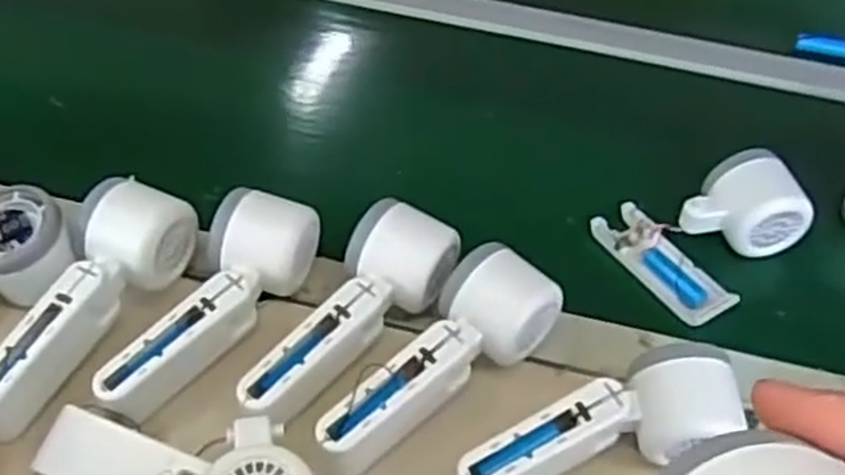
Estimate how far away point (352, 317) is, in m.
0.488
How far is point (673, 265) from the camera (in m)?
0.591
